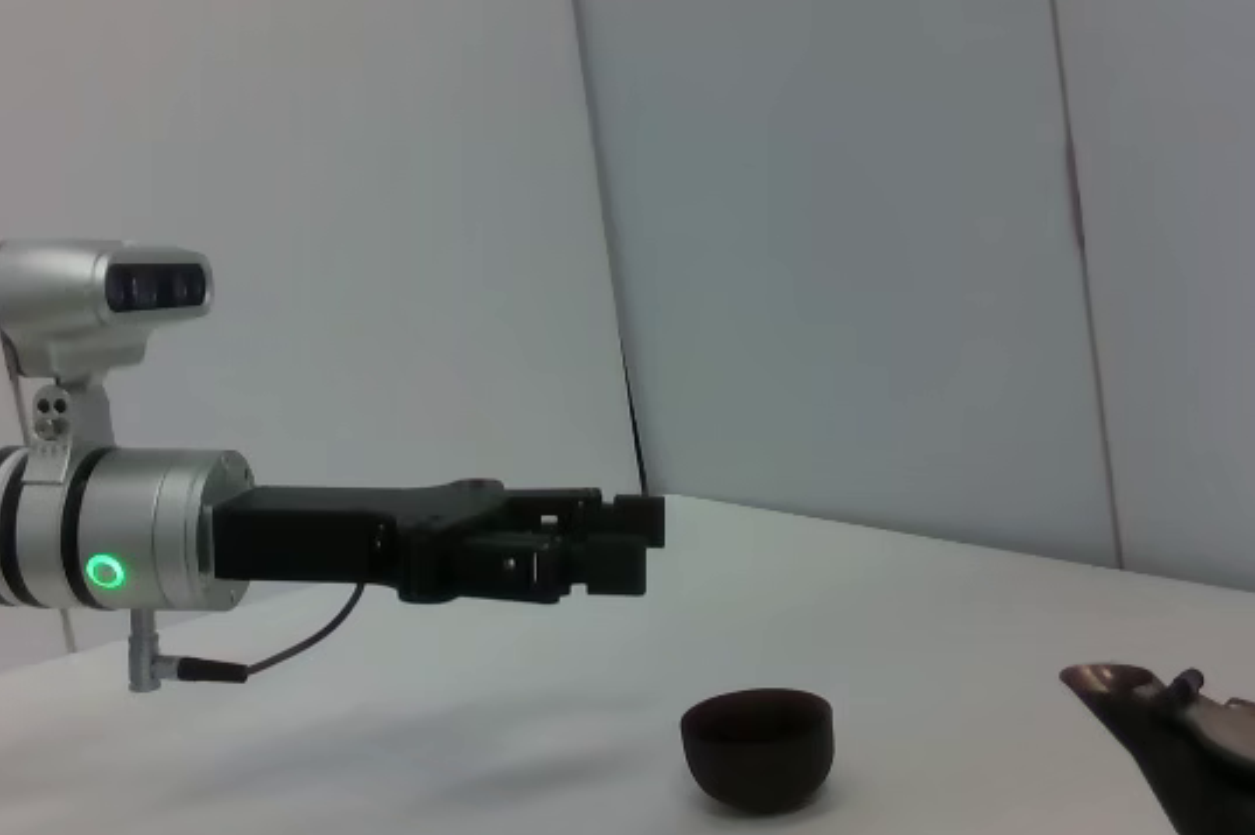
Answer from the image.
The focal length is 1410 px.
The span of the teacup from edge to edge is 0.050 meters.
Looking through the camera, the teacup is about 0.463 meters away.
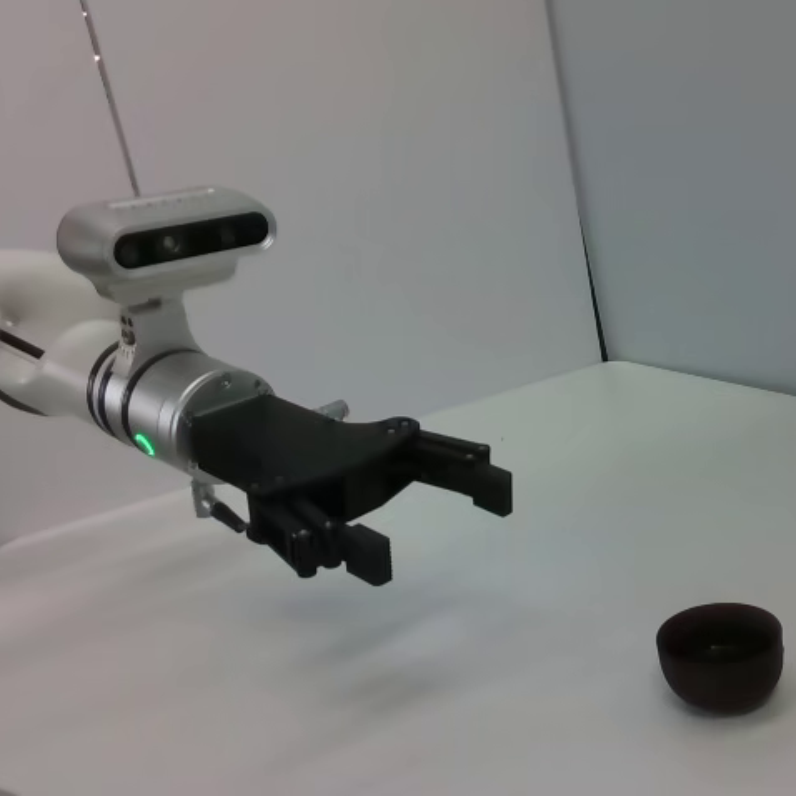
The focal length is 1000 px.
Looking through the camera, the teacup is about 0.427 meters away.
